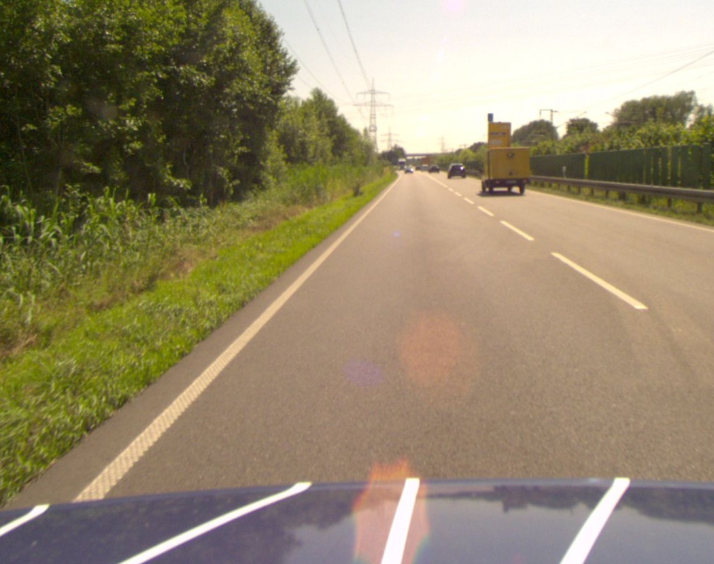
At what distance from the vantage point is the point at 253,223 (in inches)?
674

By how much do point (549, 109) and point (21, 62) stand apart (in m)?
70.4

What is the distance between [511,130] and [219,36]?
50753 millimetres

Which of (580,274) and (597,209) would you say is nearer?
(580,274)

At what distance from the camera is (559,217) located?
17.9 meters

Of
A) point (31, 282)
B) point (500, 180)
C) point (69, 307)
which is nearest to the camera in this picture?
point (69, 307)

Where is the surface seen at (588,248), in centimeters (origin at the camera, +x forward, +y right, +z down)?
(1145, 442, -63)

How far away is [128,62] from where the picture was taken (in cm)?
1373

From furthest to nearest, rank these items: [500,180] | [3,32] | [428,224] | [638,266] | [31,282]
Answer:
[500,180] > [428,224] > [3,32] > [638,266] > [31,282]

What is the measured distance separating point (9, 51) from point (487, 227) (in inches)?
429

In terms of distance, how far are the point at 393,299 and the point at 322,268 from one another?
9.08 feet

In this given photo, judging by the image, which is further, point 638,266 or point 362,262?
point 362,262

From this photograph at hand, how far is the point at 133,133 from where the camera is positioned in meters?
12.8

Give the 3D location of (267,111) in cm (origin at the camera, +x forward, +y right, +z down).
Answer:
(2602, -373, -726)

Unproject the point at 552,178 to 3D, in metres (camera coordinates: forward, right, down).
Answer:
(31.17, 10.33, -5.37)

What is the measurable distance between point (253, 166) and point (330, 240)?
1143cm

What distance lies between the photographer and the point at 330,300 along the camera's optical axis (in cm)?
806

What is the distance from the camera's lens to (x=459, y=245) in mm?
12370

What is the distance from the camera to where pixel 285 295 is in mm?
8449

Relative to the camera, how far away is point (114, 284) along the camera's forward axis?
32.4 feet

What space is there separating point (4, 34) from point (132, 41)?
212cm

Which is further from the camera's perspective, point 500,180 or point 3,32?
point 500,180

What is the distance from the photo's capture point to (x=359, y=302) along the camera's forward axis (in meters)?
7.87
